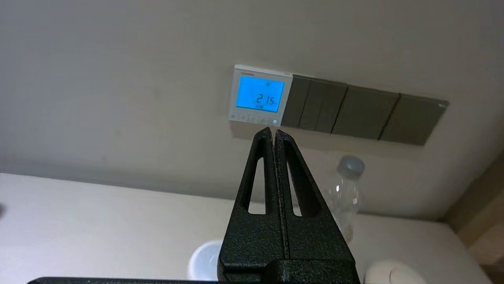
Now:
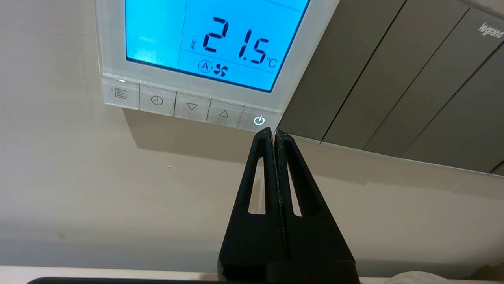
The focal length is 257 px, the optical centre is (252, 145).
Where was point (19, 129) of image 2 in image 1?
[196, 132]
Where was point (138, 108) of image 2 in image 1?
[237, 120]
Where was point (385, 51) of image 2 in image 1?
[310, 97]
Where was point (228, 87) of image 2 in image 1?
[264, 112]
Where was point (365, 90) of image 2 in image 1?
[307, 109]
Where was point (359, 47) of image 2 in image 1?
[301, 97]
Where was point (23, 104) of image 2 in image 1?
[200, 123]
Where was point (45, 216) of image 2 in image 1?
[192, 173]
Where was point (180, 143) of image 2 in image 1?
[248, 134]
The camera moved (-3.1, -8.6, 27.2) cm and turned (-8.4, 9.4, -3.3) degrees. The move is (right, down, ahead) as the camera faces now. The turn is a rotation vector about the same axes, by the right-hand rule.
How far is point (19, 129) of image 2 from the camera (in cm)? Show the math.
Match in image 1: (196, 132)
Lens distortion: small
Corrected for the turn = (196, 132) rotated by (8.4, -9.4, 3.3) degrees = (150, 87)
Shift in x = 150 - 19 = 131 px
Pixels from centre = 150 - 252 = -102 px
Depth = (focal length × move right - pixels from centre × move ahead) / shift = (257 × (-3.1) - (-102) × 27.2) / 131 = (-796.7 - (-2774.4)) / 131 = 1977.7 / 131 = 15.1 cm
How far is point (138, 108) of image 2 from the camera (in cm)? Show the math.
Match in image 1: (237, 120)
Lens distortion: small
Corrected for the turn = (237, 120) rotated by (8.4, -9.4, 3.3) degrees = (196, 78)
Shift in x = 196 - 138 = 58 px
Pixels from centre = 196 - 252 = -56 px
Depth = (focal length × move right - pixels from centre × move ahead) / shift = (257 × (-3.1) - (-56) × 27.2) / 58 = (-796.7 - (-1523.2)) / 58 = 726.5 / 58 = 12.5 cm
